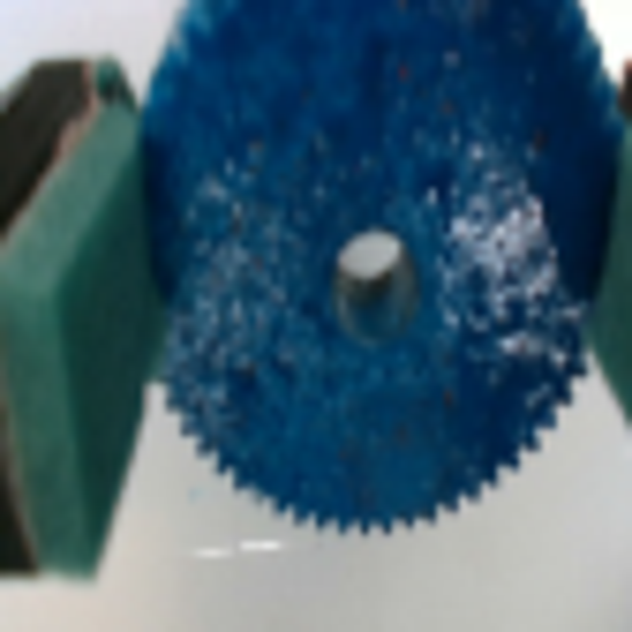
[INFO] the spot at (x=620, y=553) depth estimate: 0.259 m
